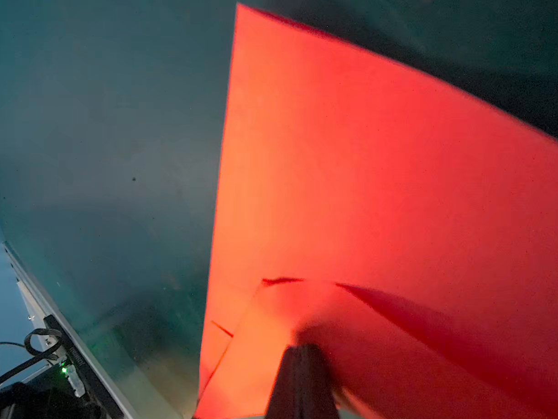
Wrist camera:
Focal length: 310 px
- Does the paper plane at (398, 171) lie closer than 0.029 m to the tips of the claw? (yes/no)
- no
